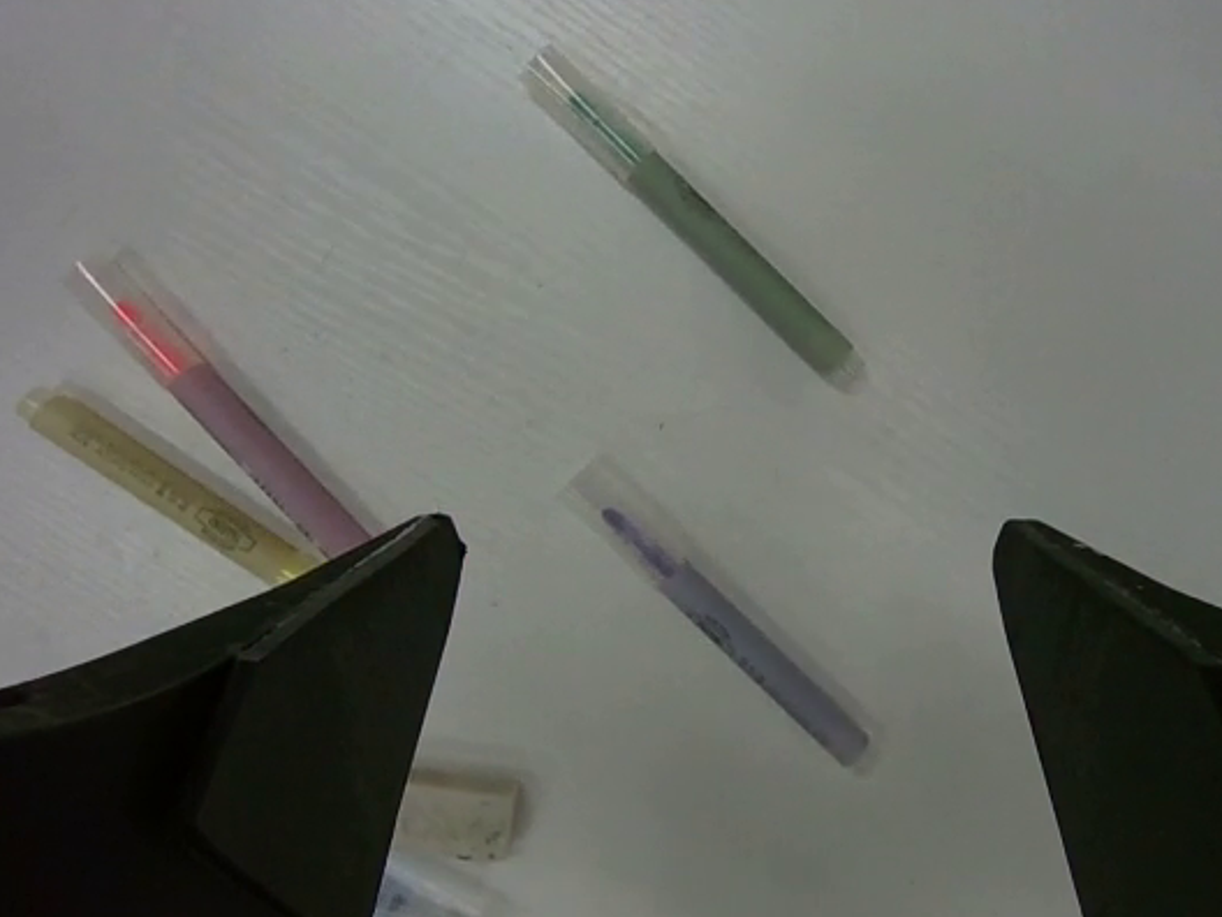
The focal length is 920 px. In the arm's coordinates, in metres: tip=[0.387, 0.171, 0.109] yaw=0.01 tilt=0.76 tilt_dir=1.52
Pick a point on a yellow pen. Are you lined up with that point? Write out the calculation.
Yellow pen: pixel (63, 417)
Spot straight below the gripper: (703, 449)
Offset right in the picture: about -0.173 m
Offset up in the picture: about 0.011 m
Picture right, in the arm's axes = (cos(yaw), sin(yaw)) = (cos(0.01), sin(0.01)) = (1.000, 0.010)
Picture up, in the arm's axes = (-sin(yaw), cos(yaw)) = (-0.010, 1.000)
Move = offset right * picture right + offset up * picture up = -0.173 * (1.000, 0.010) + 0.011 * (-0.010, 1.000) = (-0.173, 0.009) m
Goal = tip + move = (0.387, 0.171) + (-0.173, 0.009) = (0.214, 0.180) m
Distance to move = sqrt((-0.173)^2 + 0.009^2) = 0.173 m
Lined up (within 0.02 m)? 0.173 >= 0.02, so no
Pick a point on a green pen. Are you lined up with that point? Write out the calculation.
Green pen: pixel (551, 77)
Spot straight below the gripper: (703, 449)
Offset right in the picture: about -0.040 m
Offset up in the picture: about 0.100 m
Picture right, in the arm's axes = (cos(yaw), sin(yaw)) = (cos(0.01), sin(0.01)) = (1.000, 0.010)
Picture up, in the arm's axes = (-sin(yaw), cos(yaw)) = (-0.010, 1.000)
Move = offset right * picture right + offset up * picture up = -0.040 * (1.000, 0.010) + 0.100 * (-0.010, 1.000) = (-0.041, 0.100) m
Goal = tip + move = (0.387, 0.171) + (-0.041, 0.100) = (0.346, 0.271) m
Distance to move = sqrt((-0.041)^2 + 0.100^2) = 0.108 m
Lined up (within 0.02 m)? 0.108 >= 0.02, so no
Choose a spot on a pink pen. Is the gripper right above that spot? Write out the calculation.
Pink pen: pixel (119, 297)
Spot straight below the gripper: (703, 449)
Offset right in the picture: about -0.157 m
Offset up in the picture: about 0.043 m
Picture right, in the arm's axes = (cos(yaw), sin(yaw)) = (cos(0.01), sin(0.01)) = (1.000, 0.010)
Picture up, in the arm's axes = (-sin(yaw), cos(yaw)) = (-0.010, 1.000)
Move = offset right * picture right + offset up * picture up = -0.157 * (1.000, 0.010) + 0.043 * (-0.010, 1.000) = (-0.157, 0.041) m
Goal = tip + move = (0.387, 0.171) + (-0.157, 0.041) = (0.230, 0.212) m
Distance to move = sqrt((-0.157)^2 + 0.041^2) = 0.162 m
Lined up (within 0.02 m)? 0.162 >= 0.02, so no
